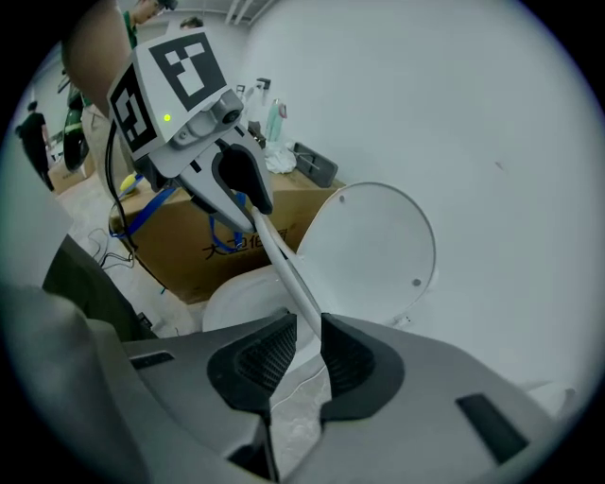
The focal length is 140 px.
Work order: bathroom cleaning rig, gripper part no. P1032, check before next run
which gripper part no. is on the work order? P1032
How far does the white ceramic bowl located at (236,294) lie from the point of view of this shot? Roughly is fine. Tell me briefly. Depth: 494 mm.
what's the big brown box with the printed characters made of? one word cardboard
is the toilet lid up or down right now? up
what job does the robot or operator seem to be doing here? handling the toilet seat
